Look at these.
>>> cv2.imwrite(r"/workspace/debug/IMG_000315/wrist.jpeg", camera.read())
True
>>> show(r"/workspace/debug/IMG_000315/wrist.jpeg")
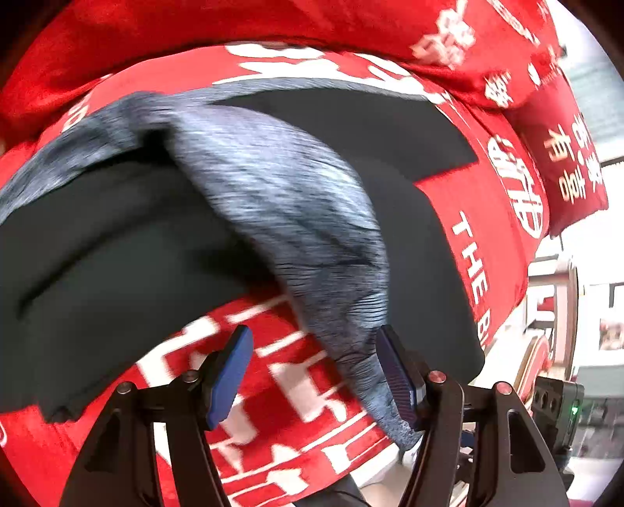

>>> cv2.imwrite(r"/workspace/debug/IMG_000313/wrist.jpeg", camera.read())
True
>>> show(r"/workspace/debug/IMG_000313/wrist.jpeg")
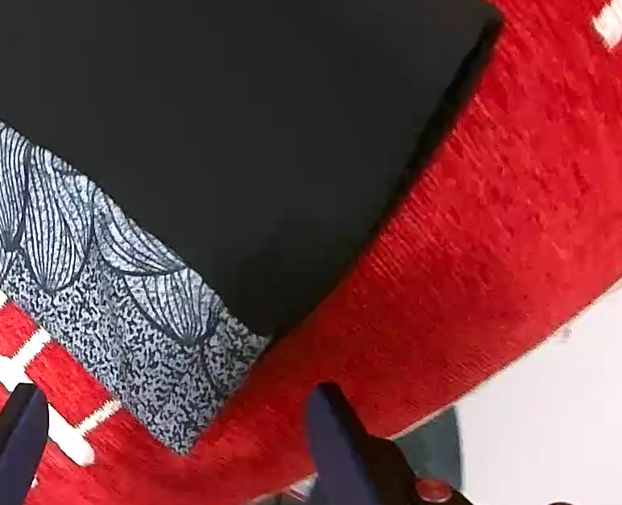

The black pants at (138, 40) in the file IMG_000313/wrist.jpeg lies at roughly 5 inches from the camera.
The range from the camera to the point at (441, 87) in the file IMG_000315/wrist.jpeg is 14 inches.
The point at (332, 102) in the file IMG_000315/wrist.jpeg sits 8 inches from the camera.
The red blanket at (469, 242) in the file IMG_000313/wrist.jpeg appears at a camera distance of 5 inches.
